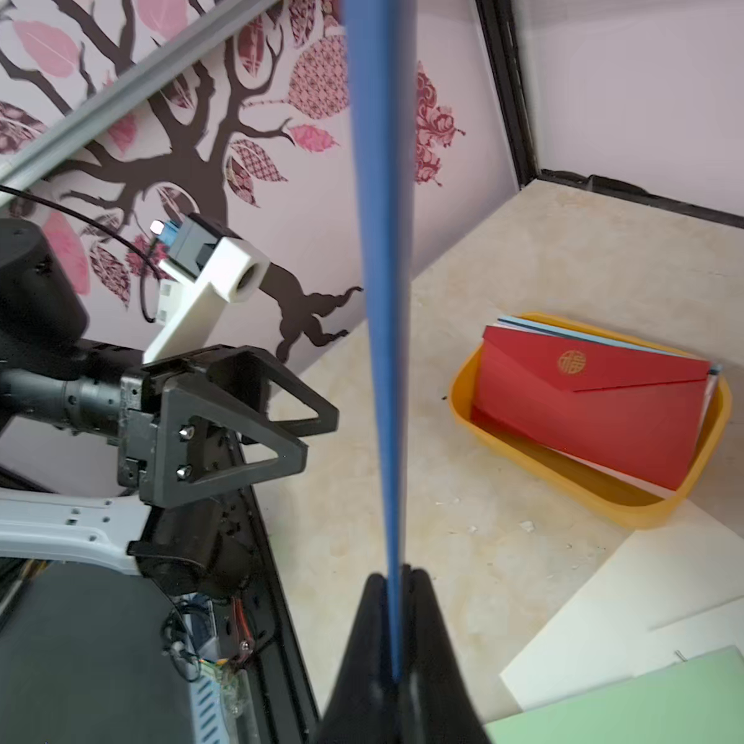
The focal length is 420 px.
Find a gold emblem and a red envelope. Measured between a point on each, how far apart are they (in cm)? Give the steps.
Gold emblem: pixel (571, 363), depth: about 42.0 cm
Red envelope: pixel (608, 404), depth: about 39.4 cm
Offset in the image plane: about 4.4 cm
Depth offset = 42.0 - 39.4 = 2.6 cm
Straight-line distance = sqrt(offset in the image plane^2 + depth offset^2) = sqrt(4.4^2 + 2.6^2) = 5.1 cm
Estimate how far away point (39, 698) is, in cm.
54.9
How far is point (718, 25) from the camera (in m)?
0.477
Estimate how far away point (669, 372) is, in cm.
37.4
